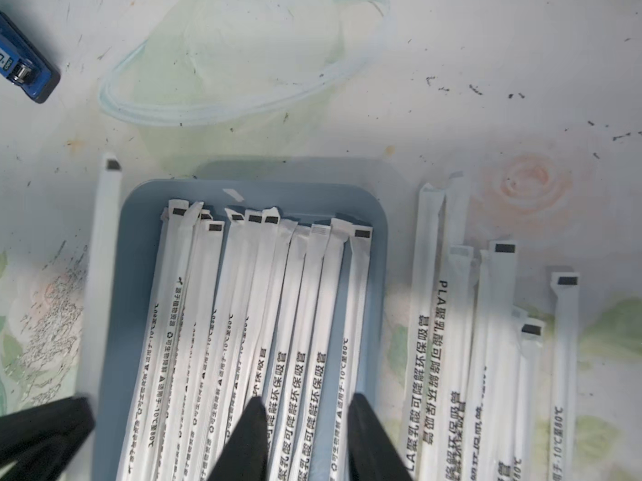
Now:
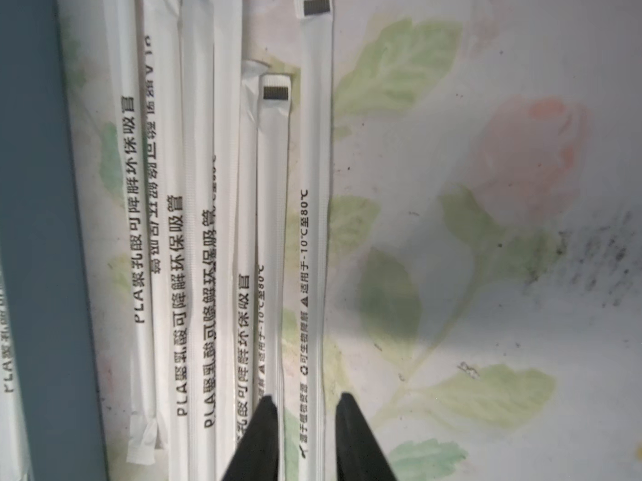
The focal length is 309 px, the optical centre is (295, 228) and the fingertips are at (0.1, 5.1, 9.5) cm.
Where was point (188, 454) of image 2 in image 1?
out of view
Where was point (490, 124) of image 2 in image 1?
out of view
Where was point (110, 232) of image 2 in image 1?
[387, 399]
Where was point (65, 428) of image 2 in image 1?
out of view
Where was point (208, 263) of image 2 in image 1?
[477, 448]
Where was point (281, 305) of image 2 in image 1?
out of view
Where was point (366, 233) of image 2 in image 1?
[607, 450]
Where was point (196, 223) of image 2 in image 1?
[471, 415]
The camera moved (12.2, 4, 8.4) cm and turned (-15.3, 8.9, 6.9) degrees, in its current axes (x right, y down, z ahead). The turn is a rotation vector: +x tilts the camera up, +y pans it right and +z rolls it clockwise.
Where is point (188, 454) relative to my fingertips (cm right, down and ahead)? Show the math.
Same point in image 1: out of view, so can't triangulate
Depth ≈ 14.1 cm
Right of the camera ≈ -4.9 cm
Down from the camera ≈ 9.7 cm
Offset = (right, down, depth) - fingertips = (-4.9, 9.7, 14.1) - (0.1, 5.1, 9.5) = (-5.0, 4.6, 4.6) cm
Between the fingers? no
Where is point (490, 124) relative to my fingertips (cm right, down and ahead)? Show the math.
Same point in image 1: out of view, so can't triangulate
Depth ≈ 12.0 cm
Right of the camera ≈ 7.6 cm
Down from the camera ≈ -3.8 cm
Offset = (right, down, depth) - fingertips = (7.6, -3.8, 12.0) - (0.1, 5.1, 9.5) = (7.5, -8.9, 2.5) cm
Between the fingers? no
